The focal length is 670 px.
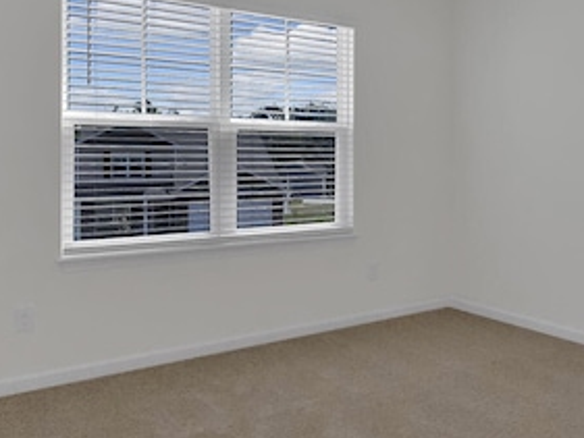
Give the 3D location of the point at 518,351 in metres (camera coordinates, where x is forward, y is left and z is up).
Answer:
(3.99, -1.40, -0.82)

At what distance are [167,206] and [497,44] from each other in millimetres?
2566

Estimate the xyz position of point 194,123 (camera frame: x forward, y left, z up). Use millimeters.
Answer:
(4051, 558, 572)

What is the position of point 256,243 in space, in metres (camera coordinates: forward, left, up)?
(4.30, 0.20, -0.15)

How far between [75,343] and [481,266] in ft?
9.18

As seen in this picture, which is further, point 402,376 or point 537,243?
point 537,243

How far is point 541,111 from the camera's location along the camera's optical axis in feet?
14.2

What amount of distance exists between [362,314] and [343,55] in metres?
1.84

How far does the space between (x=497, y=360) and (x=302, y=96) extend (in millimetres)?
2098

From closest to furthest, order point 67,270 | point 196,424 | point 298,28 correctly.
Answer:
point 196,424
point 67,270
point 298,28

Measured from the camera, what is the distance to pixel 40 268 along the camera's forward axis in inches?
144

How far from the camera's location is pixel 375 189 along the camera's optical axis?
4773 millimetres

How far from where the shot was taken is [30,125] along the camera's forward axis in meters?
3.59

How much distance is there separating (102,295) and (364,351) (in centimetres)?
154

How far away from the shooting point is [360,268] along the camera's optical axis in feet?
15.6

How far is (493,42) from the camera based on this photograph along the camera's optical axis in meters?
4.66

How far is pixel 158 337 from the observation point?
4.02 metres

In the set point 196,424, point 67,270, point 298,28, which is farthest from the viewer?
point 298,28

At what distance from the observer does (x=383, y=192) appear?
15.8ft

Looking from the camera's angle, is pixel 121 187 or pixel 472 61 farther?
pixel 472 61

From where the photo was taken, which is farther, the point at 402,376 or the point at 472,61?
the point at 472,61

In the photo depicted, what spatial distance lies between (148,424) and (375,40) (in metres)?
2.94

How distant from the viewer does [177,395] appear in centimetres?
350
